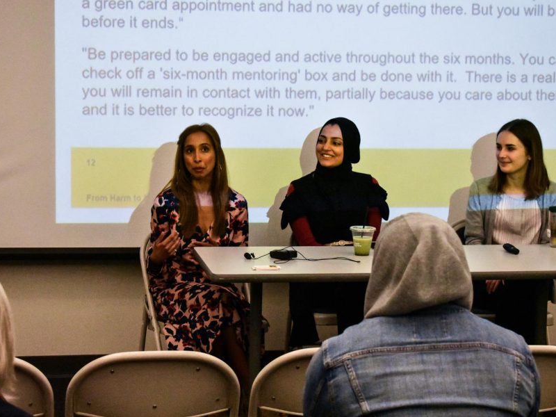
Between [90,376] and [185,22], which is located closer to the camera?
[90,376]

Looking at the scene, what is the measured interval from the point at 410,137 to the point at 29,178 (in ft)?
6.70

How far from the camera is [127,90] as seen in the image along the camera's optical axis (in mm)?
7111

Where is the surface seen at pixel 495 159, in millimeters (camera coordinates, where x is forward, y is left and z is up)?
(7702, -1203, 271)

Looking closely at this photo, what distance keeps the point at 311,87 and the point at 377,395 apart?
4822 mm

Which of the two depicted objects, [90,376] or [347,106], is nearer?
[90,376]

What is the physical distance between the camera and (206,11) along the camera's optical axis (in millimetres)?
7182

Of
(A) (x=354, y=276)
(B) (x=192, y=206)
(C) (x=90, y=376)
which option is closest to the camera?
(C) (x=90, y=376)

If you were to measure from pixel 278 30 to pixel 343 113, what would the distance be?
1.86 feet

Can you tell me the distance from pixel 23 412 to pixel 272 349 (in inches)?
220

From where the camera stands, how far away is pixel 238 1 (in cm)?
722

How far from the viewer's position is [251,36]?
7253 mm

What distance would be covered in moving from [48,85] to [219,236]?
4.45 feet

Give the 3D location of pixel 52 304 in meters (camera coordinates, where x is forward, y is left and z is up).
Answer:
(7.52, 1.22, -0.52)

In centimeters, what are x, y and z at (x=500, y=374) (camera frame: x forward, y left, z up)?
(268, -43, -32)

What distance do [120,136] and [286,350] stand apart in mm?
1428

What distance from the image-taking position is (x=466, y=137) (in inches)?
299

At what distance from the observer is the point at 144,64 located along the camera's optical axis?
712cm

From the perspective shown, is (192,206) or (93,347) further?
(93,347)

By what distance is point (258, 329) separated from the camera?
211 inches

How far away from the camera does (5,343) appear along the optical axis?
99.4 inches

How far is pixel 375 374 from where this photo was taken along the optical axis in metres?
2.65

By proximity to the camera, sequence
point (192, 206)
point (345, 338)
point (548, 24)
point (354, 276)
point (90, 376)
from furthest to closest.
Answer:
point (548, 24) → point (192, 206) → point (354, 276) → point (90, 376) → point (345, 338)
